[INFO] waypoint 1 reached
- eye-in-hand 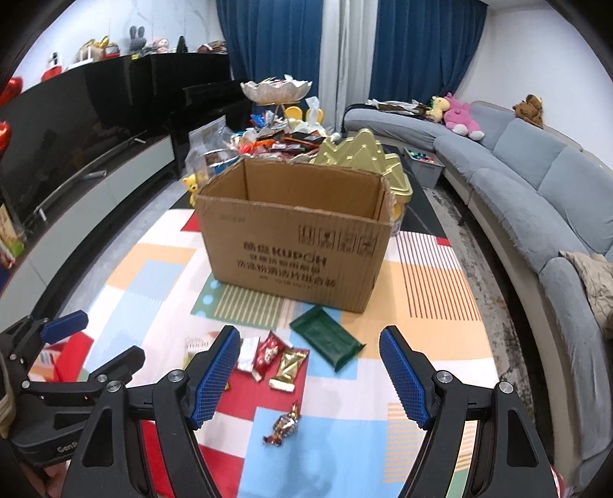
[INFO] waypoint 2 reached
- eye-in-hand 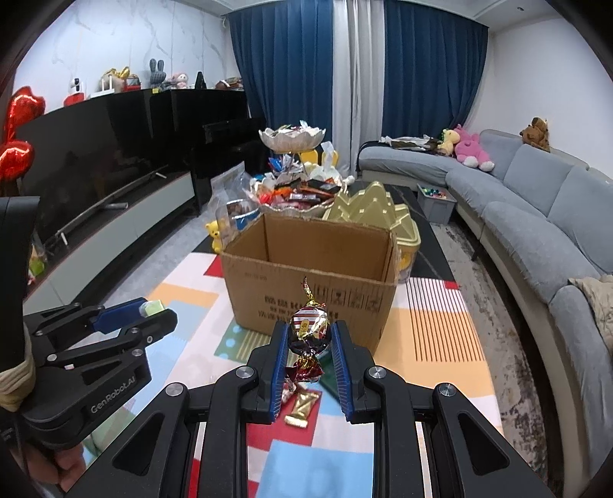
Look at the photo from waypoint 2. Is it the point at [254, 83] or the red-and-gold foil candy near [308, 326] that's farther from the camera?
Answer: The point at [254, 83] is the farther one.
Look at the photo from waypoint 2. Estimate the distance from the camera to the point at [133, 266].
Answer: Estimated at 123.1 centimetres.
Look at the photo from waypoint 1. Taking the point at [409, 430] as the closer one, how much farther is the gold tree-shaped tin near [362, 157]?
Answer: 17.7 centimetres more distance.
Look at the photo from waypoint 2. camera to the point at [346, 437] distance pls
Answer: It's roughly 24.0 centimetres from the lens.
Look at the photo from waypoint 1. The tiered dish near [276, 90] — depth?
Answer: I'd estimate 47.3 centimetres.
